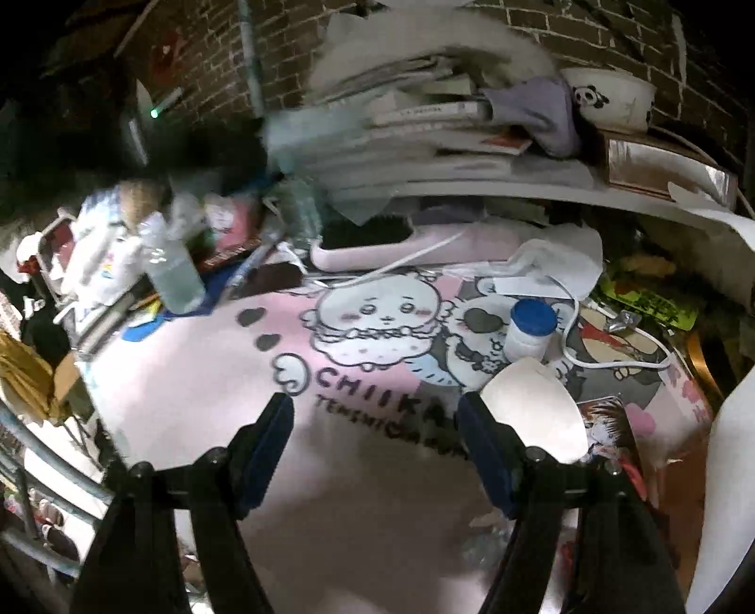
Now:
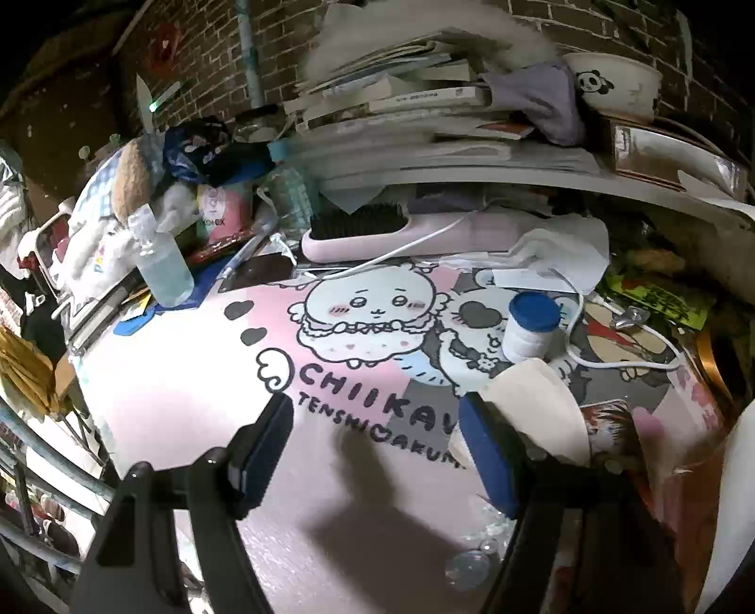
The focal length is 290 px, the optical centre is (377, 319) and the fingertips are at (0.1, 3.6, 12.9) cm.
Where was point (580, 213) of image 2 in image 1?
[575, 223]
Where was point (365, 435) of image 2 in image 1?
[380, 432]
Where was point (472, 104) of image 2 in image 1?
[474, 119]
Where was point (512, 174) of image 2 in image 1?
[510, 188]
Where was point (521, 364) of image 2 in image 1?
[522, 365]
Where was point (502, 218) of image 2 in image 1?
[502, 229]
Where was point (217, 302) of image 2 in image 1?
[229, 309]
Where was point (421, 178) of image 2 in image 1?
[425, 191]
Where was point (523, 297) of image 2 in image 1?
[522, 304]
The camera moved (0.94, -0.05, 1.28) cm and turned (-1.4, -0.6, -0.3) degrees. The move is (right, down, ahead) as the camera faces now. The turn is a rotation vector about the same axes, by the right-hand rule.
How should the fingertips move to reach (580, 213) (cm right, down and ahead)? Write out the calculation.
Match in image 1: (575, 223)
Lens distortion: too large to triangulate
Depth by eye: about 21.7 cm
Right of the camera: about 19.8 cm
Down from the camera: about -10.3 cm
Offset = (right, down, depth) - fingertips = (19.8, -10.3, 21.7) - (0.1, 3.6, 12.9) = (19.7, -13.9, 8.8) cm
Between the fingers? no
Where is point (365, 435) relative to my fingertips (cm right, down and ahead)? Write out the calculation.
Match in image 1: (380, 432)
Lens distortion: too large to triangulate
Depth by eye: about 13.9 cm
Right of the camera: about -0.6 cm
Down from the camera: about 5.9 cm
Offset = (right, down, depth) - fingertips = (-0.6, 5.9, 13.9) - (0.1, 3.6, 12.9) = (-0.7, 2.3, 1.0) cm
Between the fingers? no
